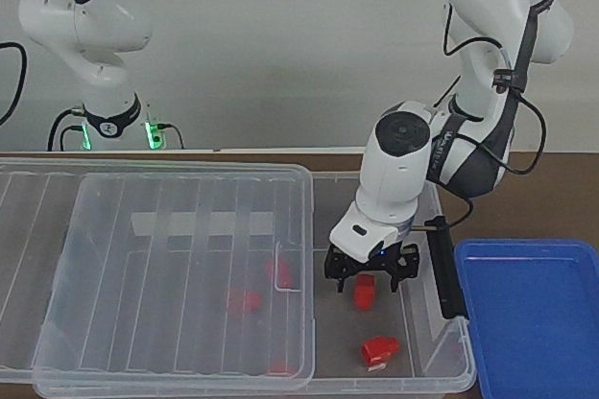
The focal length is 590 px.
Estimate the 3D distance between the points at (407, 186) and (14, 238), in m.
0.58
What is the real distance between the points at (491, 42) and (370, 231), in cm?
29.7
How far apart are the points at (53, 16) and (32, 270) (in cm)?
52.8
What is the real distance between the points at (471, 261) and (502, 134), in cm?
34.4
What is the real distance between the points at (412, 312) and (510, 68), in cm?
42.9
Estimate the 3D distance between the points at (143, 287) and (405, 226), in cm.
37.9
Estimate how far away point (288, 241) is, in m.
0.88
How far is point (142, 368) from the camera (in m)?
0.76
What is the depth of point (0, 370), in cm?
74.3
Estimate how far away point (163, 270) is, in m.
0.85
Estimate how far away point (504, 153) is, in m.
0.78
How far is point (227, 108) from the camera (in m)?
1.93
